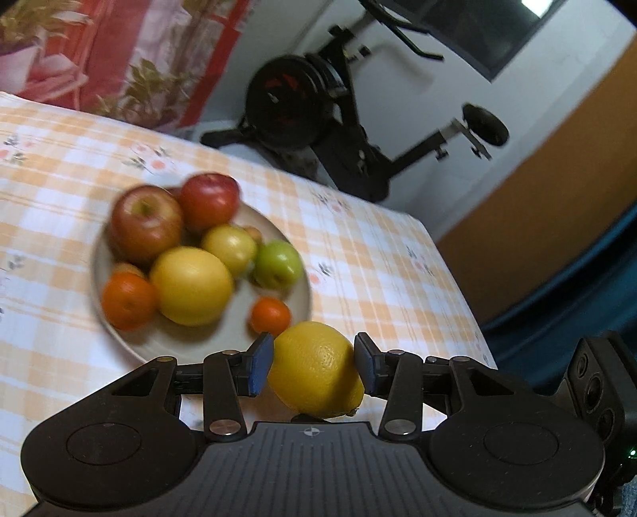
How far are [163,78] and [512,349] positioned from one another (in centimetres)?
121.6

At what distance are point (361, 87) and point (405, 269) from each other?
1.212 meters

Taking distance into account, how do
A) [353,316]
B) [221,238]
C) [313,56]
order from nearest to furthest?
[221,238], [353,316], [313,56]

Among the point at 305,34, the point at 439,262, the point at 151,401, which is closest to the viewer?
the point at 151,401

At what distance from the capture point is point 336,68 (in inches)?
40.58

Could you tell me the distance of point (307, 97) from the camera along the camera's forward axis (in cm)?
111.5

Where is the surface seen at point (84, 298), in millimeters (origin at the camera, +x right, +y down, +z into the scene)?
(-175, 22, 180)

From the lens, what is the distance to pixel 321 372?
0.493 feet

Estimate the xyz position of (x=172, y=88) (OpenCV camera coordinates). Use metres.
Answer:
(-0.391, -0.509, 0.655)

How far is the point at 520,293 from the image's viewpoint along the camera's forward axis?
0.746 m

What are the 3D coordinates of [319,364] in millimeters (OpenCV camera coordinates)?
(4, 50, 152)

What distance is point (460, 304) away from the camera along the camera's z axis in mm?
500

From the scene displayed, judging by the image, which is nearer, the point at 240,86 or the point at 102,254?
the point at 102,254

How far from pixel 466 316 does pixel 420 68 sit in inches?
47.30

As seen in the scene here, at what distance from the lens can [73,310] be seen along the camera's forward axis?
169mm

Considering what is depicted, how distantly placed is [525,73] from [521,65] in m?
0.043

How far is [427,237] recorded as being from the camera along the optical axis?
60.8 cm

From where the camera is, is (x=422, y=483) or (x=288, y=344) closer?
(x=422, y=483)

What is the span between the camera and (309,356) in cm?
15.4

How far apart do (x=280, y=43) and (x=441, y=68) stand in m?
0.803

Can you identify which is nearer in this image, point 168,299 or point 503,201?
point 168,299

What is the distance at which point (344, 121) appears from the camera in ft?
3.660

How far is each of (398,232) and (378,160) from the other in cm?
70.7
